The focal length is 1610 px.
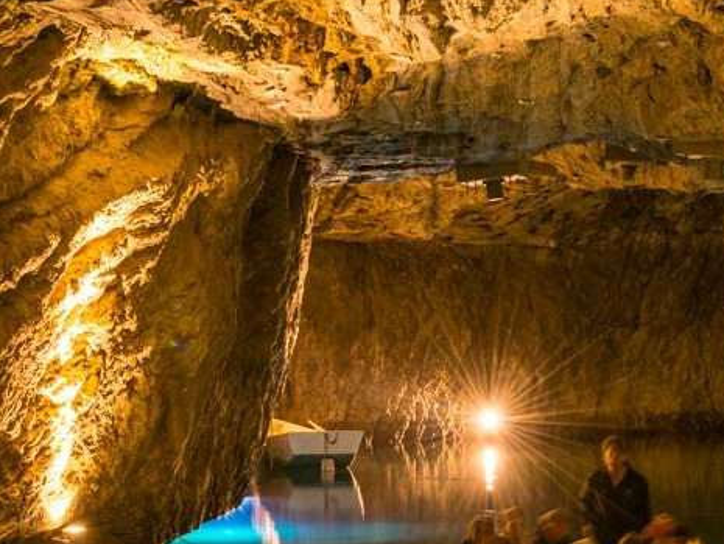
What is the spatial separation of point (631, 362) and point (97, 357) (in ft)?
60.3

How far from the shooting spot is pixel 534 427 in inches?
1159

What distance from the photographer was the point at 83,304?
464 inches

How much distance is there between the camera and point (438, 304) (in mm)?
27655

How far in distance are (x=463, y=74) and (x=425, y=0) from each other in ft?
5.90

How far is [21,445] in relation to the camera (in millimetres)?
11545

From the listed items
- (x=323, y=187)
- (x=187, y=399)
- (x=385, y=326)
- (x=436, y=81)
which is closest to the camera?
(x=436, y=81)

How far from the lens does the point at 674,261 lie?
28841 millimetres

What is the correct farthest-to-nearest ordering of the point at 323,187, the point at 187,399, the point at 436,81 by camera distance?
the point at 323,187, the point at 187,399, the point at 436,81

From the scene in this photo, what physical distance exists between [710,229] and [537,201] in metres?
5.22

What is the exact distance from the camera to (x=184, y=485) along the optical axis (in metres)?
15.1

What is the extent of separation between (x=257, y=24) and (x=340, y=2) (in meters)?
0.58

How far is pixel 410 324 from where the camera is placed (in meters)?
27.4

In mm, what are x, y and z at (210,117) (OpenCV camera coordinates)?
(-1149, -1167, 12309)

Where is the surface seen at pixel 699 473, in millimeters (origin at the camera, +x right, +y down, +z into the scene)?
(4508, 2680, 21359)

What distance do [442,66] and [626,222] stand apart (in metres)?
15.9

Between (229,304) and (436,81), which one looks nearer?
(436,81)

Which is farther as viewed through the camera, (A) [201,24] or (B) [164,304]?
(B) [164,304]

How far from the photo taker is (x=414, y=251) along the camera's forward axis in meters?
27.6

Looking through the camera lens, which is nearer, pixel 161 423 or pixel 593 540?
pixel 593 540

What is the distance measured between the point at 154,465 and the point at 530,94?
4.71 m

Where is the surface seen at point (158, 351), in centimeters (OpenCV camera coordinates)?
(-166, 65, 1306)

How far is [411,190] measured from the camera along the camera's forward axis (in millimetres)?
20207
